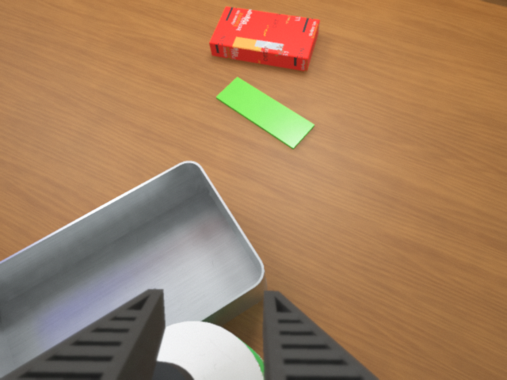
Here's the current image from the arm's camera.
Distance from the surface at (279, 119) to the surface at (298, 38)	10 cm
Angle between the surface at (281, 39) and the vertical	90°
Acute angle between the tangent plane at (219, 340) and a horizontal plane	61°
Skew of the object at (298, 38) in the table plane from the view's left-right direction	16°
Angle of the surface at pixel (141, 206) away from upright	0°
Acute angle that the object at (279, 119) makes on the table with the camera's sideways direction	40°
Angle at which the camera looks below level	64°
